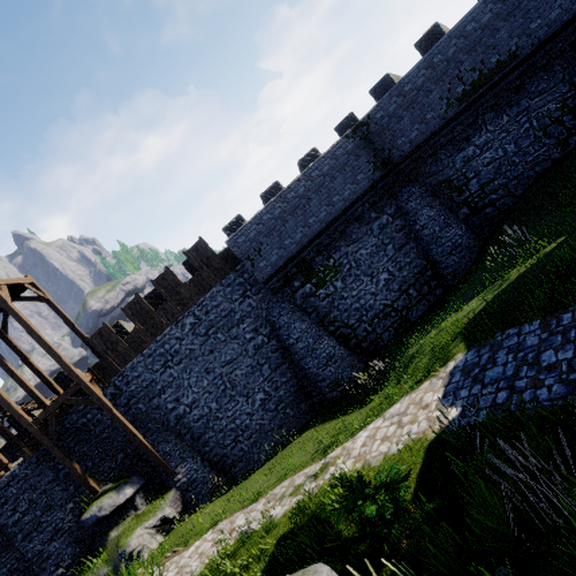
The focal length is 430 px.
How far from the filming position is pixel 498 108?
697 inches

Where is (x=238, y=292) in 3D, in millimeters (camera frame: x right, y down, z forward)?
(-2349, 227, 20498)

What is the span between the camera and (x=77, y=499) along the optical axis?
62.0ft

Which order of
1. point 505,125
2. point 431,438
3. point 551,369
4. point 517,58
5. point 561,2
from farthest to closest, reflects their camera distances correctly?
point 505,125
point 517,58
point 561,2
point 431,438
point 551,369

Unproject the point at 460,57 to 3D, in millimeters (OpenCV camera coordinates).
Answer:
(6697, -8946, 17094)

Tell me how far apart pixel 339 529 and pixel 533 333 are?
223 inches

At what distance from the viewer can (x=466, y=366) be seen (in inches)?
394

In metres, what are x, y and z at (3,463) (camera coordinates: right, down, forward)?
(-12.85, 7.93, 18.91)

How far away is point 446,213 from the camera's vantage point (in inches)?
791

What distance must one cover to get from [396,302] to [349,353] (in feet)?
11.8

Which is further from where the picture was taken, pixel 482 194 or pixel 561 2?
pixel 482 194

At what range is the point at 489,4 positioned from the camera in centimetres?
1594

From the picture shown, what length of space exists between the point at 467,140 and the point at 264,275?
1060cm

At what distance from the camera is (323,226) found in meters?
20.2

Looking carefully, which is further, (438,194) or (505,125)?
(438,194)

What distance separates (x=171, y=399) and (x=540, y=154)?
63.3 feet

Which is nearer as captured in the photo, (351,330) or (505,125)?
(505,125)

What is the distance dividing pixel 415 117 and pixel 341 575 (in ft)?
57.4

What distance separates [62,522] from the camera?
61.0 feet

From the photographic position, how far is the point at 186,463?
769 inches

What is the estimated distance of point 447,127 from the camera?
18683 millimetres

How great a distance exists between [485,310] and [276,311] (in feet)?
33.9

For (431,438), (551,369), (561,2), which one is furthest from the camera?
(561,2)
